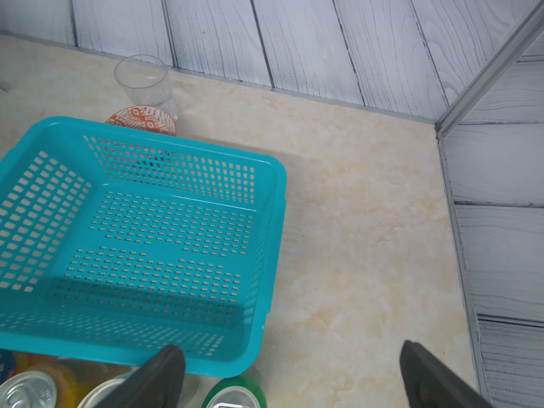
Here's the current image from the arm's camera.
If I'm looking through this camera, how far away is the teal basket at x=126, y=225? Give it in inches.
about 14.6 inches

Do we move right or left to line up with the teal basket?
left

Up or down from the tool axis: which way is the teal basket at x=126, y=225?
down

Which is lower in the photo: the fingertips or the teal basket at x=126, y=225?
the fingertips

